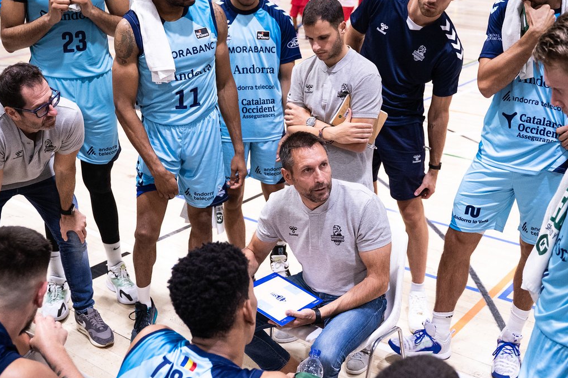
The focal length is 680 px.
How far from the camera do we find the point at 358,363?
4035 mm

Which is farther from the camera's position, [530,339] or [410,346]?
[410,346]

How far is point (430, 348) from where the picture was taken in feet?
13.3

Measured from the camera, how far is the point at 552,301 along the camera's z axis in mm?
2155

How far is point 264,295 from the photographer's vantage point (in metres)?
3.45

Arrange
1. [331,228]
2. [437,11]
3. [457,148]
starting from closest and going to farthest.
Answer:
[331,228]
[437,11]
[457,148]

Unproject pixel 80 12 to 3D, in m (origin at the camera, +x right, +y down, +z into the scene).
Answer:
(-1.35, -1.18, 4.56)

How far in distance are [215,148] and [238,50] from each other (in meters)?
0.74

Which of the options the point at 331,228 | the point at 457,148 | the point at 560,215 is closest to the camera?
the point at 560,215

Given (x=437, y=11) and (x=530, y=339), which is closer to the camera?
(x=530, y=339)

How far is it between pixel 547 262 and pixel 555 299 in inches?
5.1

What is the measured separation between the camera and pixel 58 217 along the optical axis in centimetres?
428

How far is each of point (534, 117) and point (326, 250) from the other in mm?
1331

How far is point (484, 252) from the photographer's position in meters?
5.44

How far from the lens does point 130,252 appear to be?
17.8 ft

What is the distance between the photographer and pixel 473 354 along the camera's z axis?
411 cm

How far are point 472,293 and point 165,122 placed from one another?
2466 mm

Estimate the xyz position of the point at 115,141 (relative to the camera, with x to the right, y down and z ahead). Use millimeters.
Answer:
(-1188, -331, 4799)

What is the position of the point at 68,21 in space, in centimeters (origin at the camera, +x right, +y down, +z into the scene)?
(-143, -111, 454)

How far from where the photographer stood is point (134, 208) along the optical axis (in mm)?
6336

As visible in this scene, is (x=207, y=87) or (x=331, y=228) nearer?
(x=331, y=228)

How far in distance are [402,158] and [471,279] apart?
1.22 meters

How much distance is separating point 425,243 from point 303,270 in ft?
3.87
